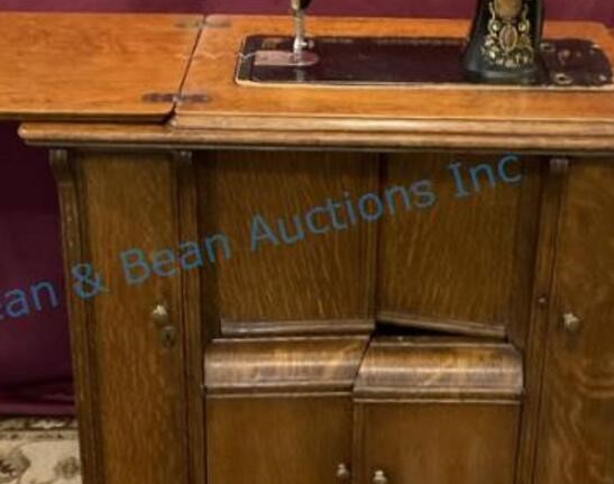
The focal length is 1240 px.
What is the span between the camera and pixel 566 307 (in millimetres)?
1582

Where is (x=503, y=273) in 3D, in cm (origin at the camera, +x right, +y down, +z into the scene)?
(25, 4, 161)

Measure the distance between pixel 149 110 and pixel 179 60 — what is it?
0.19 metres

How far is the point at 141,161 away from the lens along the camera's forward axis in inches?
58.3

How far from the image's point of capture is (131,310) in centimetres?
158

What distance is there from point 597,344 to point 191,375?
526 millimetres

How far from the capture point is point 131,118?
4.72ft

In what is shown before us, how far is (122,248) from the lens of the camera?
1.54 meters

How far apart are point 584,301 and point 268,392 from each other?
16.6 inches

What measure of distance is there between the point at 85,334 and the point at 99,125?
301 mm

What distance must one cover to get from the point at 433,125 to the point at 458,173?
12 cm

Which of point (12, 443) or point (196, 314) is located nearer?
point (196, 314)

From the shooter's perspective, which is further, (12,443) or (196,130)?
(12,443)

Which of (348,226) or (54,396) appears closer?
(348,226)

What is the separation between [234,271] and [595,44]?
579 mm

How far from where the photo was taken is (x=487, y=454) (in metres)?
1.69

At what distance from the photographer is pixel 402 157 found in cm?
154

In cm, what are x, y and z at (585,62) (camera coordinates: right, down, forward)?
(36, -23, 163)

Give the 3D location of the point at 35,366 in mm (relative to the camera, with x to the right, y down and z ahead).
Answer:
(-480, 220, 2161)

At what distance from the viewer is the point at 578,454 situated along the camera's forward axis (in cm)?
168

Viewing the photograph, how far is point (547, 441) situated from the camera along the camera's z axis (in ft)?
5.48
